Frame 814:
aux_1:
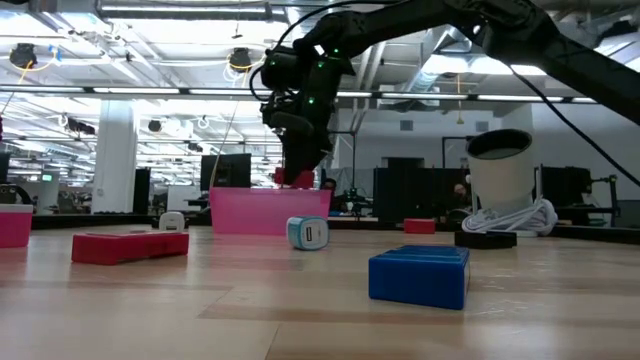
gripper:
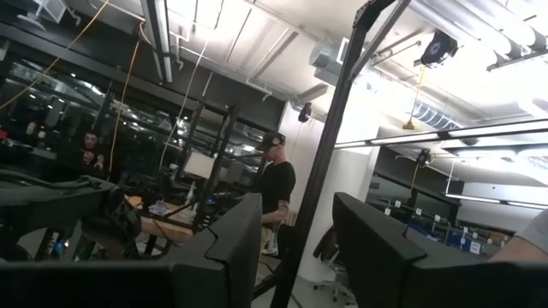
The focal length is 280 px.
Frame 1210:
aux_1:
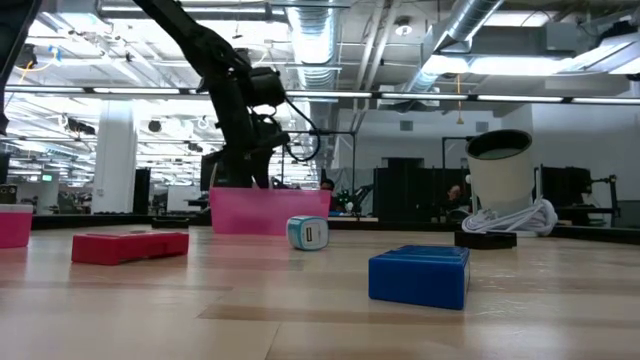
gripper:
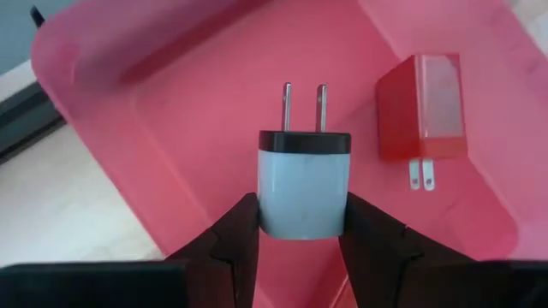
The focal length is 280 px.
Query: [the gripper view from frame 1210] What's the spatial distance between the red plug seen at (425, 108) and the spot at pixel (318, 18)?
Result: About 0.09 m, straight-line.
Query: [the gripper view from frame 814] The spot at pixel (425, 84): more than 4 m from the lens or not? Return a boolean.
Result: False
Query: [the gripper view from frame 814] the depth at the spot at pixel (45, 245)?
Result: Approximately 2.20 m.
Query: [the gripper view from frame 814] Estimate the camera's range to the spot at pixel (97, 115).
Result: Roughly 4.52 m from the viewpoint.
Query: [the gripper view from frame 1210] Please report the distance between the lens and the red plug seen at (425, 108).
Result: It's roughly 0.14 m from the lens.
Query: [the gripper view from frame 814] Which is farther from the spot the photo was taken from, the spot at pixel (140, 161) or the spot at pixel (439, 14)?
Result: The spot at pixel (140, 161) lies farther out.
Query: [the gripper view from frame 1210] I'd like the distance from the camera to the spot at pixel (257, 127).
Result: That's 0.18 m.
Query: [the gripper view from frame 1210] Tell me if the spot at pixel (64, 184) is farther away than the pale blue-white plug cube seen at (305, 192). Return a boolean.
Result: True
